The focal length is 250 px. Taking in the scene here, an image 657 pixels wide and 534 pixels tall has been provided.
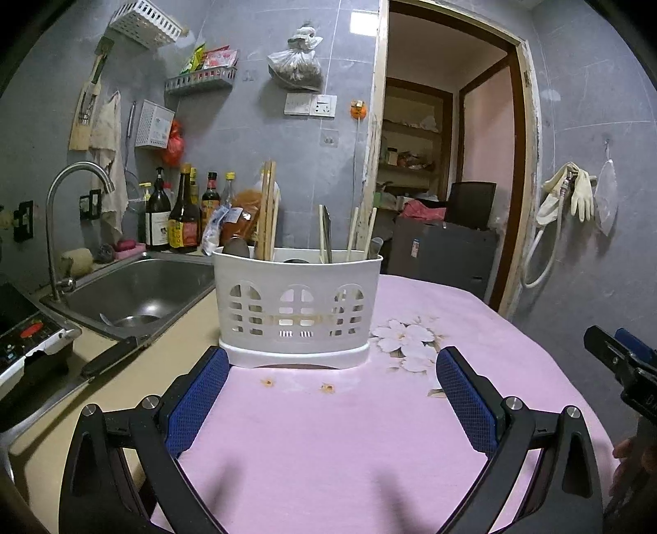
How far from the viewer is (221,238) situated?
702mm

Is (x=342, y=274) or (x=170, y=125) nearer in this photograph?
(x=342, y=274)

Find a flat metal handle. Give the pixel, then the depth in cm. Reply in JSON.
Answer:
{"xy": [327, 234], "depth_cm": 31.4}

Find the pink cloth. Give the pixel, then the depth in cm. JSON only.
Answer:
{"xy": [329, 444], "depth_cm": 17.8}

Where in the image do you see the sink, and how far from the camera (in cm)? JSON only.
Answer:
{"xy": [140, 292], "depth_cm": 56.9}

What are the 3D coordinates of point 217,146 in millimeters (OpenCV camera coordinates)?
(-403, -472, 754)

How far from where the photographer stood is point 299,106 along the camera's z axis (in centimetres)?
70.7

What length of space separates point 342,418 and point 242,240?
22.2 centimetres

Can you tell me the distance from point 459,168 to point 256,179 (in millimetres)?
1690

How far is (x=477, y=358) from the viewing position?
1.029 ft

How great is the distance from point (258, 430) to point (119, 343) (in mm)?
190

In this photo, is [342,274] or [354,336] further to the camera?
[354,336]

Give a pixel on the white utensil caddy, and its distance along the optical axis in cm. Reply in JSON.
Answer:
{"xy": [298, 306], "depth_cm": 25.4}

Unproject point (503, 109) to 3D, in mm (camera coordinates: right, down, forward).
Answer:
(1075, -1042, 1021)

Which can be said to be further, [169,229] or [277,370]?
[169,229]

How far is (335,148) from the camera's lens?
29.98 inches

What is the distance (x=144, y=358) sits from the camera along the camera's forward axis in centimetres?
22.8

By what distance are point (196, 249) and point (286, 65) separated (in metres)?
0.658

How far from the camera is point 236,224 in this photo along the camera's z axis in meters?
0.699

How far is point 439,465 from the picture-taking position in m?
0.153

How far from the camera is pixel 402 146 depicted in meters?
1.945
